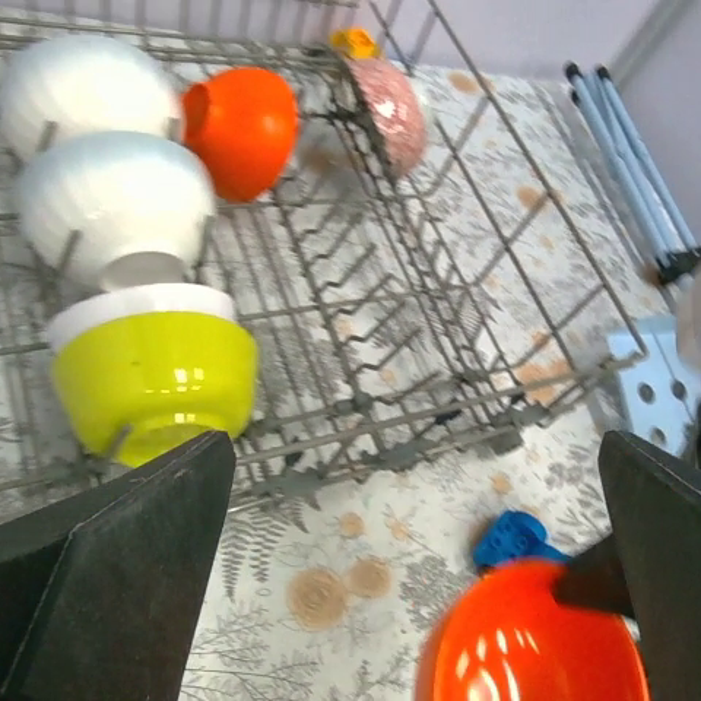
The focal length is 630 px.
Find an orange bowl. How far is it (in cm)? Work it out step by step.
Pixel: (238, 108)
Edges: (238, 67), (244, 202)
Size in the image = sqrt((244 - 238)**2 + (202 - 67)**2) = 135 px
Real size ~ 10.3 cm
Distance from the camera = focal length * real size / size in the image = 630 * 10.3 / 135 = 48.1 cm
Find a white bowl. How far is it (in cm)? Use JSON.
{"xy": [114, 186], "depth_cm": 36.0}
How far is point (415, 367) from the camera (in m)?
0.56
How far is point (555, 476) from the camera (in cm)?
56.0
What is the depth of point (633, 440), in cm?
13.4
